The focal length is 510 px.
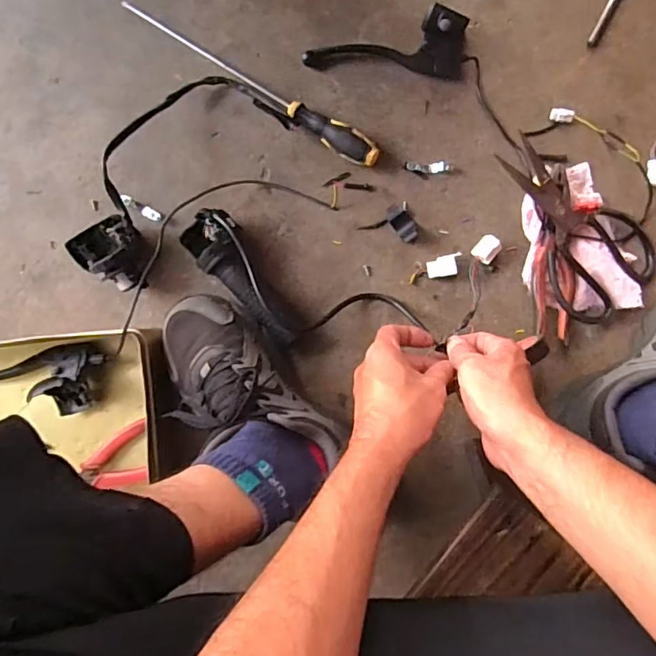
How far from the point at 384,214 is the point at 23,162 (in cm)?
42.2

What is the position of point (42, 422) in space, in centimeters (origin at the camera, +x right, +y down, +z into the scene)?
(-30.4, 9.7, 60.8)

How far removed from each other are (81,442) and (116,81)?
0.41 metres

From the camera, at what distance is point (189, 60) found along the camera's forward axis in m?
0.58

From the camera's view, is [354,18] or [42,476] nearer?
[42,476]

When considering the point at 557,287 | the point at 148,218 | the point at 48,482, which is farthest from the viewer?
the point at 148,218

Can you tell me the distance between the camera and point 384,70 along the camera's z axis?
0.56m

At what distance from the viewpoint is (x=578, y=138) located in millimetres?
546

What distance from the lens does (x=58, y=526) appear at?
332 millimetres

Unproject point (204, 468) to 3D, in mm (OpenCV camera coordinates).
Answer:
(-97, 110, 445)

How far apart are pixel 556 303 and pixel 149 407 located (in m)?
0.44

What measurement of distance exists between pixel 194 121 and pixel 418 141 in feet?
0.85

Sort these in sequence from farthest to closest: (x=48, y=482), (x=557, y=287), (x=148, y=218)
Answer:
(x=148, y=218)
(x=557, y=287)
(x=48, y=482)

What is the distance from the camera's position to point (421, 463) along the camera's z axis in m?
0.59

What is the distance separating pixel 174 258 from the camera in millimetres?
608

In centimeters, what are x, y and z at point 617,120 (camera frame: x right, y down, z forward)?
(33.8, -24.3, 54.6)

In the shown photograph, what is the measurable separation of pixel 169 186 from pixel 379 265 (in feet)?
0.85

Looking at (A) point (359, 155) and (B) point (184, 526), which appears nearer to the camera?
(B) point (184, 526)

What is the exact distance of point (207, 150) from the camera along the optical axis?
23.41 inches

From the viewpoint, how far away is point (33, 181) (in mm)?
607

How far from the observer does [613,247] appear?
54.2cm

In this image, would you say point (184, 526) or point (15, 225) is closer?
point (184, 526)

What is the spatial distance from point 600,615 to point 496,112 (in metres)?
0.48
